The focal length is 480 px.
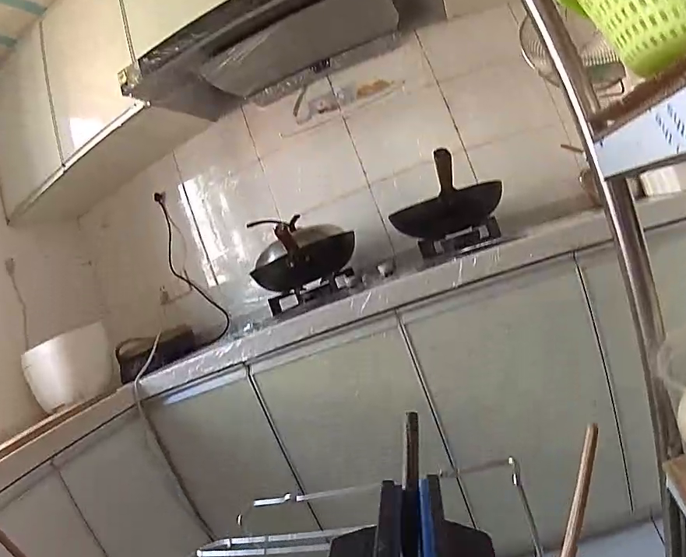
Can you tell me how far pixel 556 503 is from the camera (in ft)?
3.154

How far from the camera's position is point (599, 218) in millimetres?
867

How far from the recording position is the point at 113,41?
1323 mm

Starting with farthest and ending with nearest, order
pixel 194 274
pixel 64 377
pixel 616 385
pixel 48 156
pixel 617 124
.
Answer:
pixel 194 274
pixel 48 156
pixel 64 377
pixel 616 385
pixel 617 124

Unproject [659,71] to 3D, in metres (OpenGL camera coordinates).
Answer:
(0.192, 0.145, -0.240)

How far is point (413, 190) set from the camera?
5.010 feet

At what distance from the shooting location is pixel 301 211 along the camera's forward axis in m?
1.640

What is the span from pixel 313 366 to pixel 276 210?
74.9 cm

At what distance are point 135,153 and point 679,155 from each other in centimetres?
172.2

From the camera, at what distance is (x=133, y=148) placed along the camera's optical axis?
1555 millimetres

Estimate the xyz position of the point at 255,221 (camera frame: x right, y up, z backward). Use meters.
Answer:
(-0.313, 0.208, -1.686)

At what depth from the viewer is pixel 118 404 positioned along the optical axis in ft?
3.754

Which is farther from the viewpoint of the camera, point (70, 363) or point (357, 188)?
point (357, 188)

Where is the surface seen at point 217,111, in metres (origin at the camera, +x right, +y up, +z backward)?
(-0.458, 0.612, -1.625)

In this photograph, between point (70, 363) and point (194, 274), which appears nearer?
point (70, 363)

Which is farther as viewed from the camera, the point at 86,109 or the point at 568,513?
the point at 86,109

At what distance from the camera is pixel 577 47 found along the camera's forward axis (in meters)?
0.469

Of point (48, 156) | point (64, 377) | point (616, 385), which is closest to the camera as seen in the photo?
point (616, 385)

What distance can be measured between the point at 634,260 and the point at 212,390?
100.7 cm

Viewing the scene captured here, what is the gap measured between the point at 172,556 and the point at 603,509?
113.2 centimetres

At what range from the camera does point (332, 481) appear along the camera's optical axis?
3.623ft

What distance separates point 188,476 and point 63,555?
47.8cm

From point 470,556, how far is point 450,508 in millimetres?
1096
